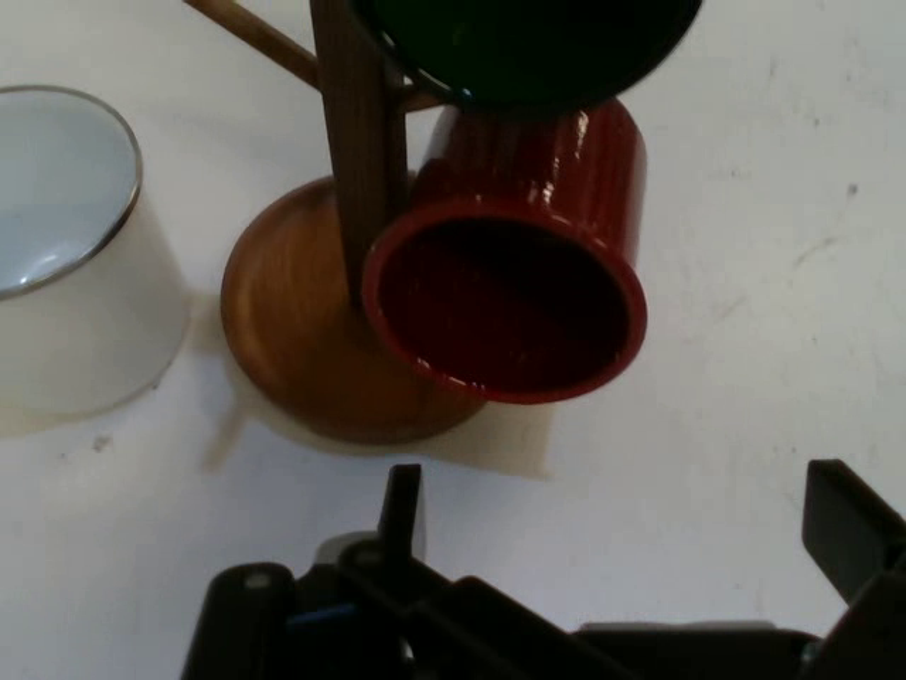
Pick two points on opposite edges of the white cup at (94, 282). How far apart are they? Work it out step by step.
True size ~ 13.5 cm
Opposite edges: (94, 98), (94, 410)
Size in pixels = 410 - 98 = 312 px
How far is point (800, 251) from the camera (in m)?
0.438
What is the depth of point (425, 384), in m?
0.383
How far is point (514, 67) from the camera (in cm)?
23.5
